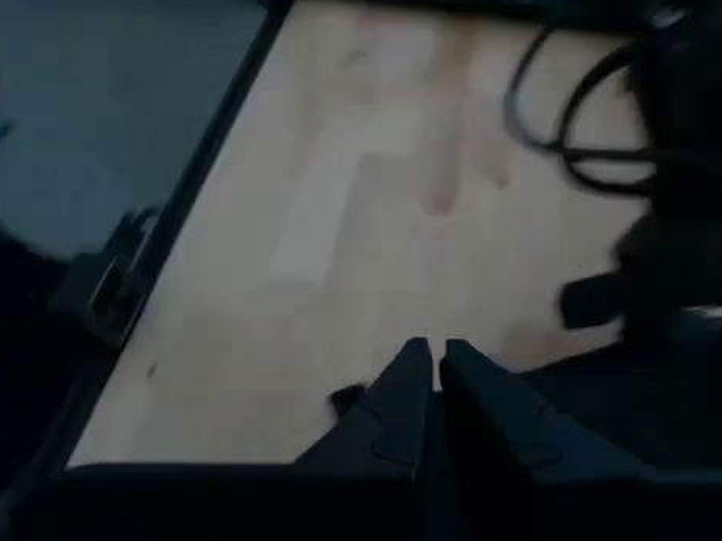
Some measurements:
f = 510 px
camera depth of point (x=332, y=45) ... 20.8 inches
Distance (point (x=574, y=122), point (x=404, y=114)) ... 6.3 inches
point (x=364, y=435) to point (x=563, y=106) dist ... 19.4 inches
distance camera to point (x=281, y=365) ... 13.2 inches
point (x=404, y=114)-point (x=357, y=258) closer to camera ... Point (x=357, y=258)
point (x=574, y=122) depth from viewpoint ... 18.4 inches
